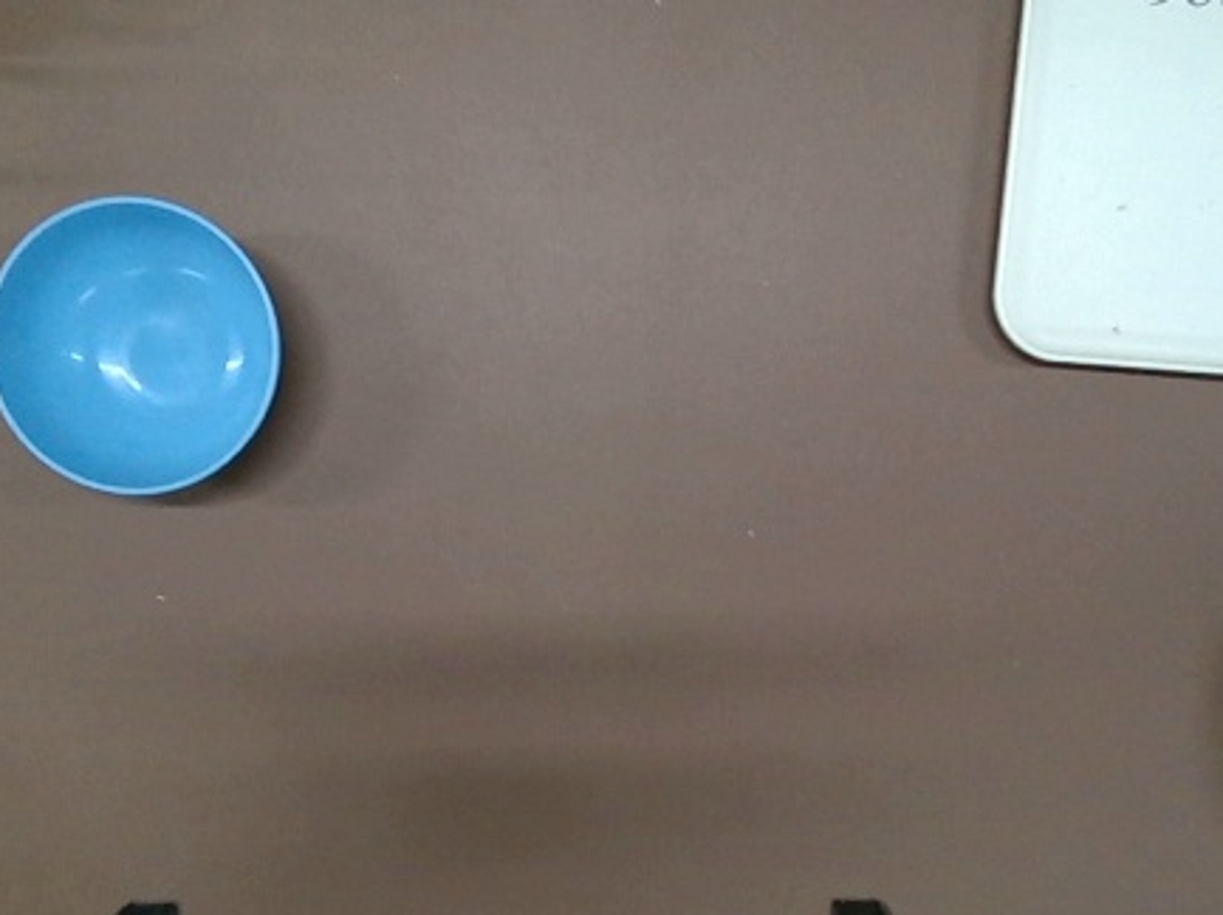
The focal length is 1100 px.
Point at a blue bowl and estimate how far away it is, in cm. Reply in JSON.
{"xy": [131, 348], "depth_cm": 53.7}
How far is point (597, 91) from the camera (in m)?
0.537
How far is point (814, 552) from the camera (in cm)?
55.8
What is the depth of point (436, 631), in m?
0.560
